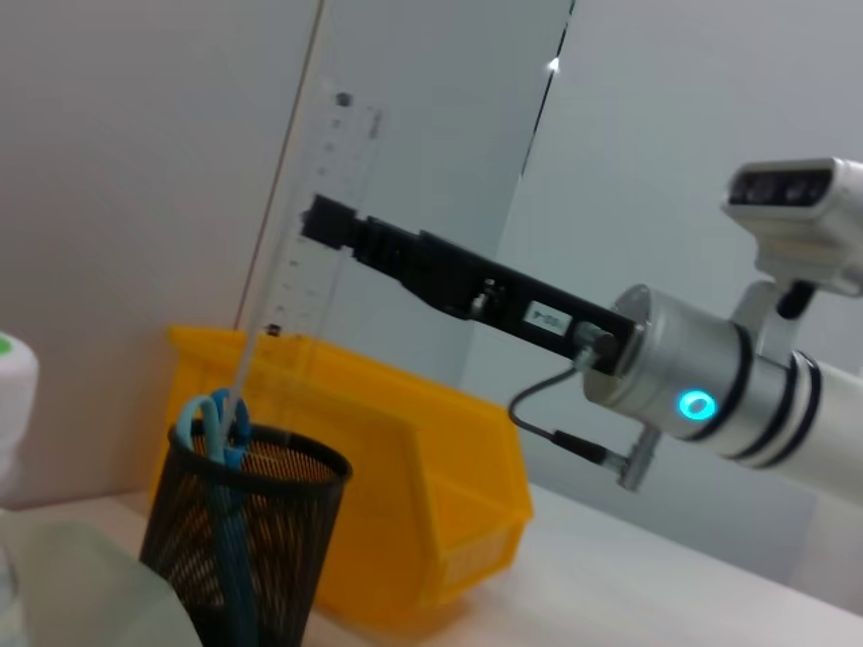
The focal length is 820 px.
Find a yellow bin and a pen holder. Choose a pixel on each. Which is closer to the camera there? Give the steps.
Yellow bin: pixel (453, 457), depth ≈ 55.6 cm
Pen holder: pixel (237, 538), depth ≈ 33.2 cm
Comparison: 33.2 < 55.6
Closer: pen holder
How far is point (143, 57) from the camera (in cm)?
45.7
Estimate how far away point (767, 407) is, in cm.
37.5
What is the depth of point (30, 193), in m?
0.42
